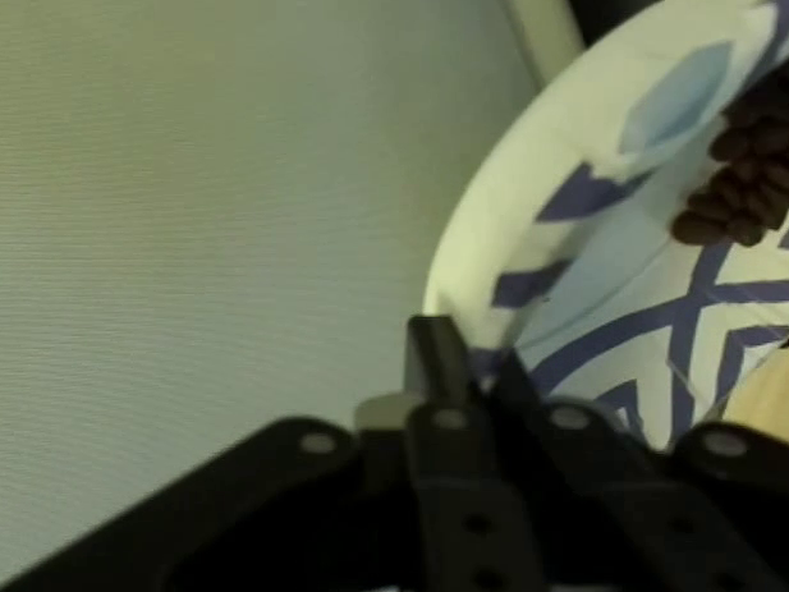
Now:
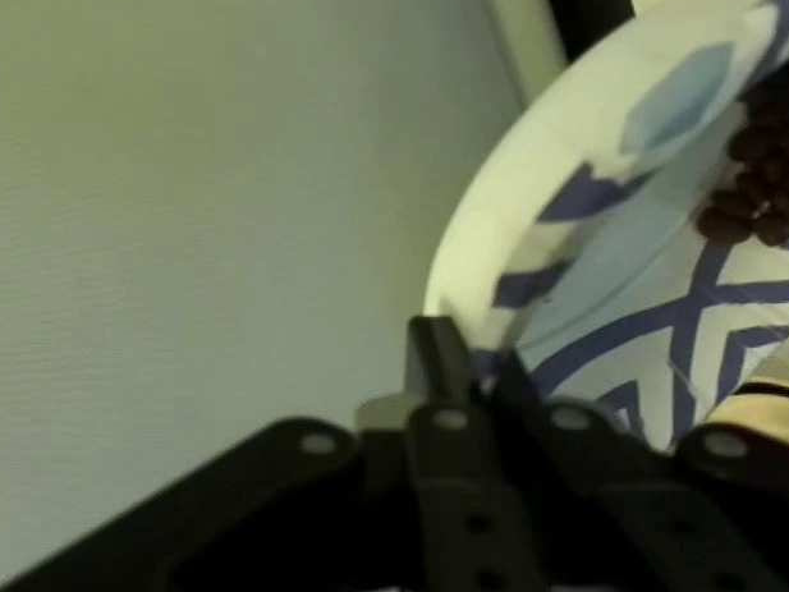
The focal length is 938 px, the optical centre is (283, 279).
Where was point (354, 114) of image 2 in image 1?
[357, 93]
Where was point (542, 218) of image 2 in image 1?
moved
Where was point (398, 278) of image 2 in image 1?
[415, 261]
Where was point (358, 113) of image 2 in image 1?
[360, 91]
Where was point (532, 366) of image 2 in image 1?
moved
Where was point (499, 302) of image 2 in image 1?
moved
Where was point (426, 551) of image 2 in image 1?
on the gripper
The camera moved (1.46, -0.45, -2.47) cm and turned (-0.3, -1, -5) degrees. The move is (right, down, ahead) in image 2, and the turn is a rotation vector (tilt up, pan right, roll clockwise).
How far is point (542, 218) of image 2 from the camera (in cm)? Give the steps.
In image 1: it moved, so can't triangulate
Depth ≈ 14.4 cm
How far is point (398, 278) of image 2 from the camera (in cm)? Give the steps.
In image 1: (415, 261)
Lens distortion: small
Corrected for the turn = (415, 261) rotated by (0.3, 1, 5) degrees = (433, 268)
Parallax in x = 433 − 398 = 35 px
Pixels from centre = 433 − 283 = 150 px
Depth = (focal length × move right − pixels from centre × move ahead) ÷ parallax = (938 × 1.46 − 150 × (-2.47)) ÷ 35 = (1369.48 − (-370.5)) ÷ 35 = 1739.98 ÷ 35 = 49.7 cm
